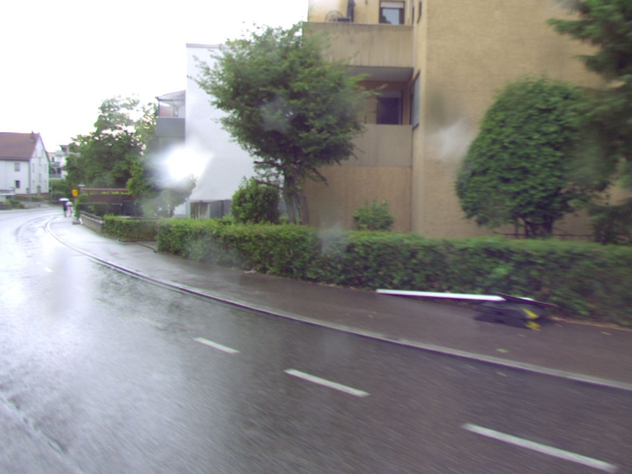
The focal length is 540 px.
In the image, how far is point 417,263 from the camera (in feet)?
27.5

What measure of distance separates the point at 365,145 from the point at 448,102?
3276 mm

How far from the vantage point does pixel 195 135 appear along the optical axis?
31102 mm

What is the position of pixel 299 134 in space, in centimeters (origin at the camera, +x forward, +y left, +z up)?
(1150, 33, 212)

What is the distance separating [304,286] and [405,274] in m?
2.72

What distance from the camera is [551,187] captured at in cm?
883

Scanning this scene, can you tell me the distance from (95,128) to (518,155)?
7603cm

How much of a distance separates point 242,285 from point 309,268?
8.81ft

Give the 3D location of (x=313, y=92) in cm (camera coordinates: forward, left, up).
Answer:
(1134, 4, 296)

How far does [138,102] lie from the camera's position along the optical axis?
3032 inches

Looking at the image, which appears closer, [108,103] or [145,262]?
[145,262]

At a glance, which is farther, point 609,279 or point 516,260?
point 516,260

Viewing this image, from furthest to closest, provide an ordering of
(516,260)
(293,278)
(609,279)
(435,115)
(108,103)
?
(108,103)
(435,115)
(293,278)
(516,260)
(609,279)

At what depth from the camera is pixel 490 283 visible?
24.3ft

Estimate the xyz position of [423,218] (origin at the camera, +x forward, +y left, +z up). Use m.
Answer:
(12.86, -2.61, 0.42)

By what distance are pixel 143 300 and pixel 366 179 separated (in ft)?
43.0

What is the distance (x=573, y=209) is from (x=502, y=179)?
132 centimetres

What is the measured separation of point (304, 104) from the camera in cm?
1141

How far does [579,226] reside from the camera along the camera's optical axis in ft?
41.4

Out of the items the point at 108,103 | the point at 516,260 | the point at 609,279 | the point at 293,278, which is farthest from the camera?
the point at 108,103

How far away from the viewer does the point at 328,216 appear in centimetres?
1551

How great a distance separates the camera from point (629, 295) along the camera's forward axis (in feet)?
20.3

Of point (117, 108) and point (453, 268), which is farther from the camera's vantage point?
point (117, 108)
